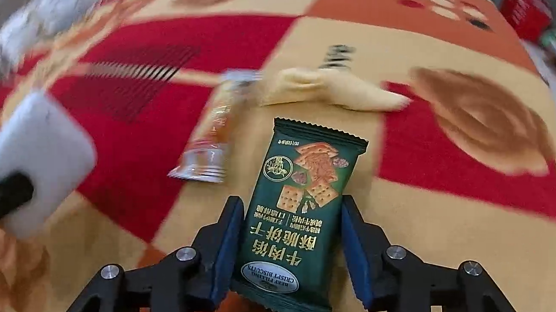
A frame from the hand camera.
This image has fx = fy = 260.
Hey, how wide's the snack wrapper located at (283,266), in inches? ~1.6 inches
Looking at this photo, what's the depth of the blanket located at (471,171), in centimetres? ~13.2 centimetres
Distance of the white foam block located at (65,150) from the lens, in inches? ~4.1 inches
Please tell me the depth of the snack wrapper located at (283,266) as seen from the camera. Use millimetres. ~97 millimetres
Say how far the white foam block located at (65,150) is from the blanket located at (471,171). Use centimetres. ~23.3 centimetres
